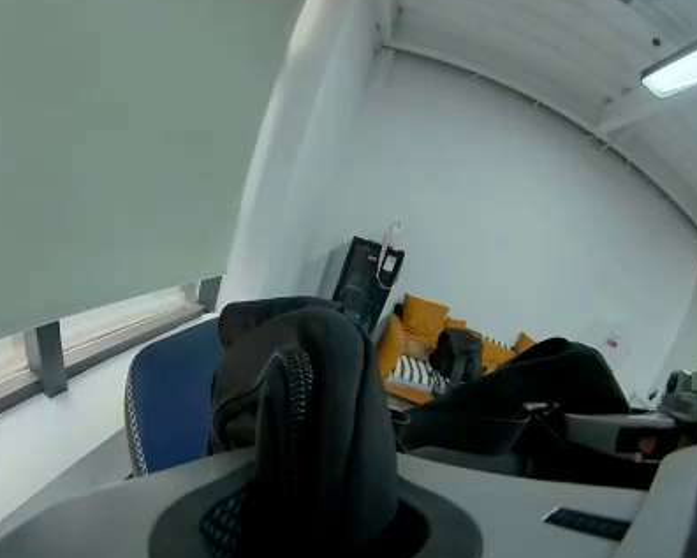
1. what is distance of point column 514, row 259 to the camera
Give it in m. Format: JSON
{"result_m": 2.09}
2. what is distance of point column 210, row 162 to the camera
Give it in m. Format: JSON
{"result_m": 0.89}
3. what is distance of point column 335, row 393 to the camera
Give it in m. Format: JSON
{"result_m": 0.08}
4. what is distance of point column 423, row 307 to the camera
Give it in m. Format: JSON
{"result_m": 2.10}
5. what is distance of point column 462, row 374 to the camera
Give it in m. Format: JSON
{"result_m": 1.56}
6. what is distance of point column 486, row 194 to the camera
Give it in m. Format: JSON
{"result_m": 2.03}
